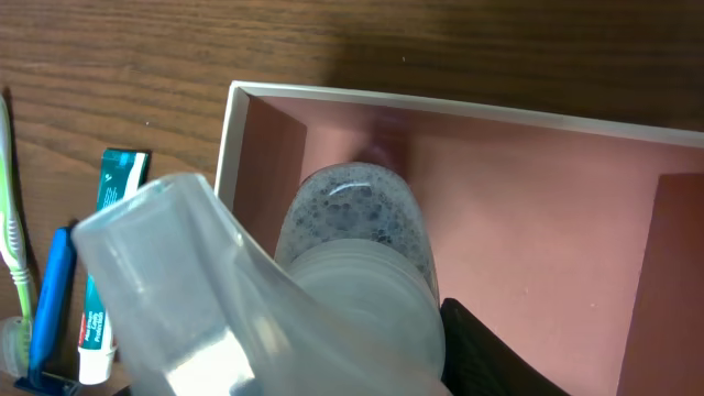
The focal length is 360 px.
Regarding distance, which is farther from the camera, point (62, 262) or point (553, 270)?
point (62, 262)

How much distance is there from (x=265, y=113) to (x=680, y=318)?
20.3 centimetres

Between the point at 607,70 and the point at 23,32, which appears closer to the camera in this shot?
the point at 607,70

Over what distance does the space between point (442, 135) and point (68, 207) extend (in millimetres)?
247

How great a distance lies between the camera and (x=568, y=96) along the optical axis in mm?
189

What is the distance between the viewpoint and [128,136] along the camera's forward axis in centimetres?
23.0

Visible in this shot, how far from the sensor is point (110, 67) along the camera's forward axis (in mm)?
230

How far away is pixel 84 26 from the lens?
0.23m

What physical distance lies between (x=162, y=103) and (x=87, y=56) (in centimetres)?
6.4

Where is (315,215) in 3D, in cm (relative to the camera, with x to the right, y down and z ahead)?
(-1.0, 0.5, 10.3)

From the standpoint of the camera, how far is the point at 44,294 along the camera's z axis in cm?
22.8

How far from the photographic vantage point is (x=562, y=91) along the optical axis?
189 millimetres

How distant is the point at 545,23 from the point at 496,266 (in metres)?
0.13

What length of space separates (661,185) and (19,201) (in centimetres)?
39.3

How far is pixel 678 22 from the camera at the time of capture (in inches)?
7.08

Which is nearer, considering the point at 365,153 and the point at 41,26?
the point at 365,153

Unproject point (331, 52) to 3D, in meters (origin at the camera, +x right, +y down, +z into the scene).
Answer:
(-0.010, -0.084, 0.208)

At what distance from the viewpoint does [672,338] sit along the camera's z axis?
6.29 inches

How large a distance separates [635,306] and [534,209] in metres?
0.07

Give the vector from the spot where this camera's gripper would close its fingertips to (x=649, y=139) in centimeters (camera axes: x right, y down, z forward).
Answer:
(9.1, -5.2, 1.2)

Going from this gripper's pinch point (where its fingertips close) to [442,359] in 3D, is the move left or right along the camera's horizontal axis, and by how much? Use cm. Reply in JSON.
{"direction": "right", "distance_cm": 2.1}

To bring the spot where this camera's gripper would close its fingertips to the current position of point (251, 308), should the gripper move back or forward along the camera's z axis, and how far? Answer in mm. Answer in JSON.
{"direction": "back", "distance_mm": 32}

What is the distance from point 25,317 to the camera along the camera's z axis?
0.23m

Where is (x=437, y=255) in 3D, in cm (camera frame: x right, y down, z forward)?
(5.0, 3.3, 20.1)

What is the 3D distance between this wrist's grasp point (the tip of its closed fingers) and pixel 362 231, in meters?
0.03
